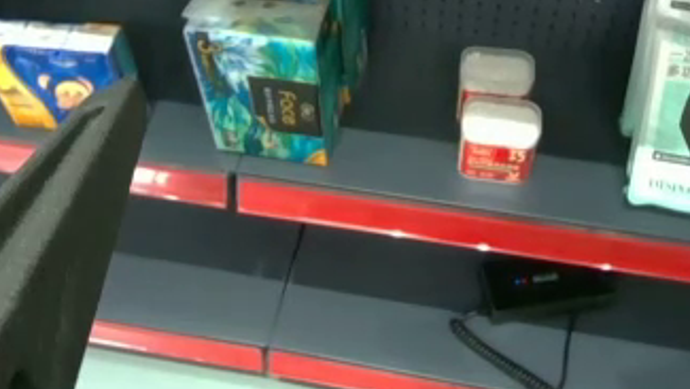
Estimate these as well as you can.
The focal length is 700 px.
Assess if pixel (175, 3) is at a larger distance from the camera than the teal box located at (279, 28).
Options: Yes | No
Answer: Yes
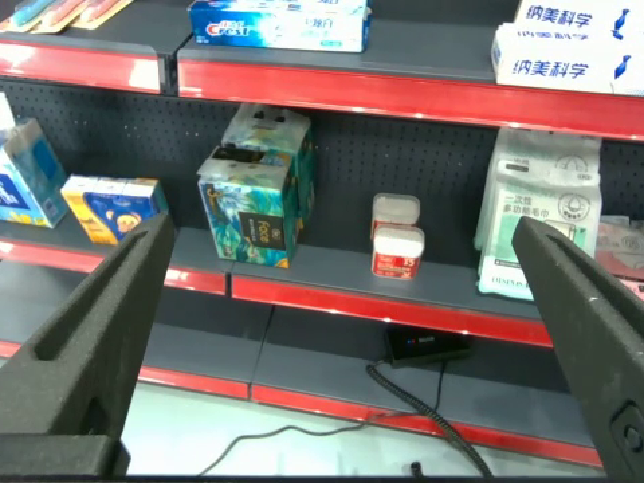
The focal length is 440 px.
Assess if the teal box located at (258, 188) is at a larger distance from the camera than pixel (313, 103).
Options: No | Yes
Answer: Yes
